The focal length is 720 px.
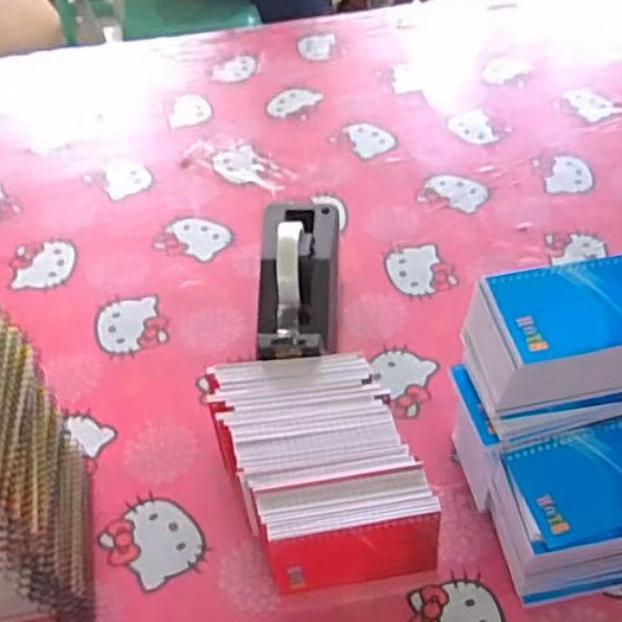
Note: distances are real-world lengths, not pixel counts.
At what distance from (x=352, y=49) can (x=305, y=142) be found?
26.2 centimetres

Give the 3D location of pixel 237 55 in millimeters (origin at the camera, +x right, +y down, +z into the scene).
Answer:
(-108, -380, 1151)

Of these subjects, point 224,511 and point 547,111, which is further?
point 547,111

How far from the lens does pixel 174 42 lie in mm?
1207

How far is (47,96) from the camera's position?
1.122m

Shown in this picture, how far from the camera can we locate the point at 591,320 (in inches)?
19.51

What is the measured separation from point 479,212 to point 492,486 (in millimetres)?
408

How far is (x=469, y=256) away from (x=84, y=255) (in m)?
0.442

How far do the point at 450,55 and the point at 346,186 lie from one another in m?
0.349

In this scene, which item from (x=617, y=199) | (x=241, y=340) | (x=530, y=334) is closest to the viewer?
(x=530, y=334)

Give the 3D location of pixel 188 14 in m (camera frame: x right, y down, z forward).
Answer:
(-0.288, -0.701, 1.851)

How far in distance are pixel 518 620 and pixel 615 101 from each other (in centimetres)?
77.3

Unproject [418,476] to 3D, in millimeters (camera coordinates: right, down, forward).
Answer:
(84, 129, 546)

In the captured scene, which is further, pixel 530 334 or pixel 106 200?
pixel 106 200

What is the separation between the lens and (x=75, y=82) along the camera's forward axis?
3.757 ft

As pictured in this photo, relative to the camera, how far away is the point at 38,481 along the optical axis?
48.8 centimetres

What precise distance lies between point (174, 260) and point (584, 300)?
1.605ft

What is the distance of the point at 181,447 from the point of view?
0.671 m

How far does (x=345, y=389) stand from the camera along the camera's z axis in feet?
1.985

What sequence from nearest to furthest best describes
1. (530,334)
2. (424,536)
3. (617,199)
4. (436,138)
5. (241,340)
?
(530,334)
(424,536)
(241,340)
(617,199)
(436,138)

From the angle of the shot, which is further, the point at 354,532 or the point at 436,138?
the point at 436,138

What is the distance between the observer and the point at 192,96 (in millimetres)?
1078

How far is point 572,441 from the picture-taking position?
0.544 metres
